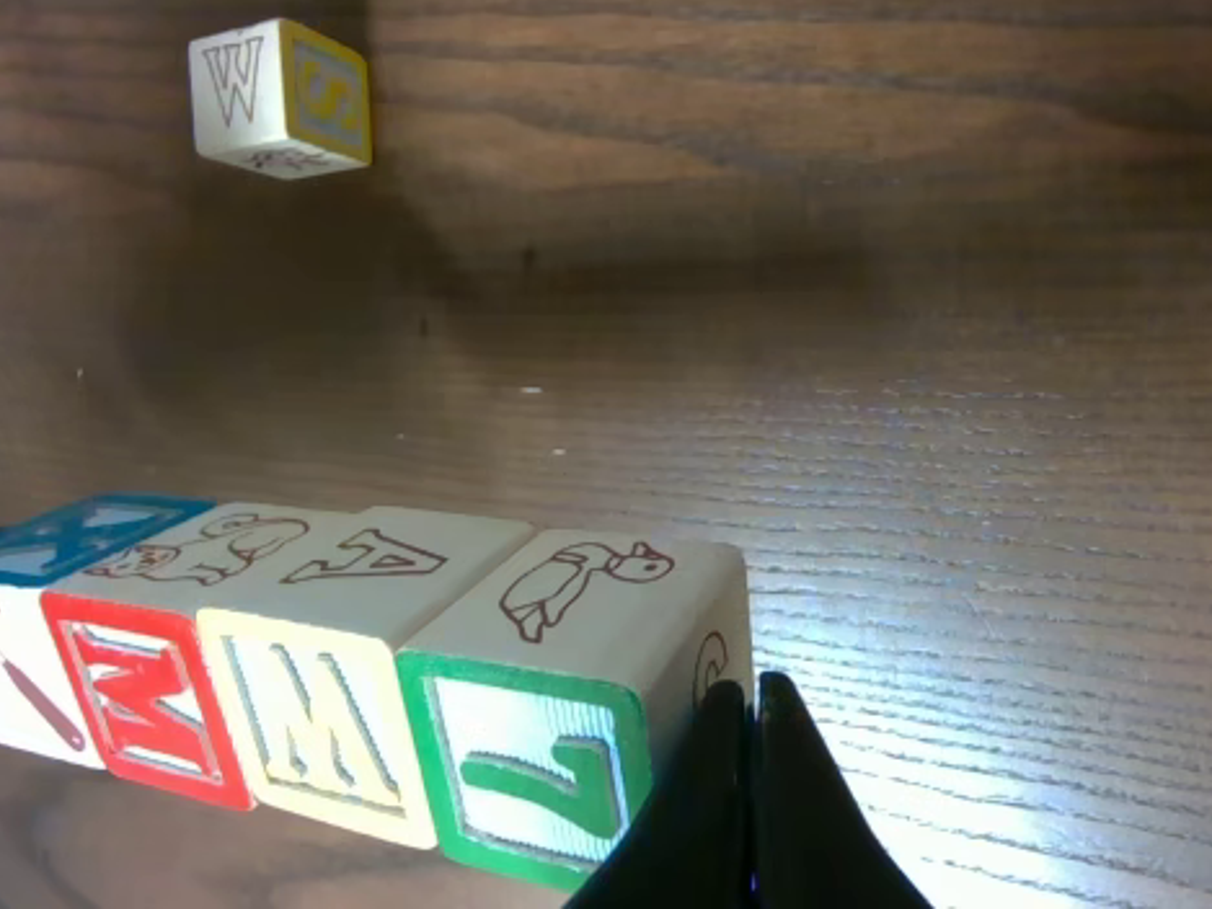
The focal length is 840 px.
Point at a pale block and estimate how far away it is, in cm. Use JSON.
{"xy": [559, 672], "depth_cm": 8.3}
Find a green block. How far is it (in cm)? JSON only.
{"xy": [531, 737], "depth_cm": 8.6}
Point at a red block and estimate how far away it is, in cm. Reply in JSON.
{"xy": [127, 646], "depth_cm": 10.7}
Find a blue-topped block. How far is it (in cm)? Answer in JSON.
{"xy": [37, 551], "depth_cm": 12.4}
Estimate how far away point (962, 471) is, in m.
0.185
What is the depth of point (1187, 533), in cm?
17.2
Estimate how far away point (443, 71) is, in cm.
22.2
